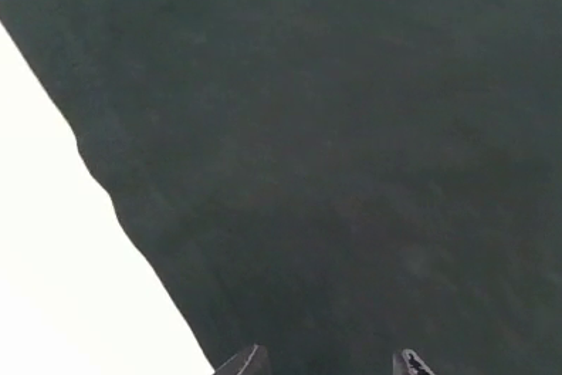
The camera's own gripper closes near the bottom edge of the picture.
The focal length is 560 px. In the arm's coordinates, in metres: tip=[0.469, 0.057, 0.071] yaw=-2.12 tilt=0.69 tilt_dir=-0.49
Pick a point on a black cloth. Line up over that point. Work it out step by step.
Black cloth: pixel (500, 149)
Spot straight below the gripper: (342, 309)
Error right in the image ≈ 0.056 m
Error up in the image ≈ 0.058 m
Image right, in the arm's axes = (cos(yaw), sin(yaw)) = (cos(-2.12), sin(-2.12)) = (-0.522, -0.853)
Image up, in the arm's axes = (-sin(yaw), cos(yaw)) = (0.853, -0.522)
Move = error right × image right + error up × image up = 0.056 × (-0.522, -0.853) + 0.058 × (0.853, -0.522) = (0.020, -0.078) m
Target = tip + move = (0.469, 0.057) + (0.020, -0.078) = (0.489, -0.021) m
Length of the move = √(0.020² + (-0.078)²) = 0.081 m
Lined up before the move (within 0.02 m)? 0.081 ≥ 0.02, so no
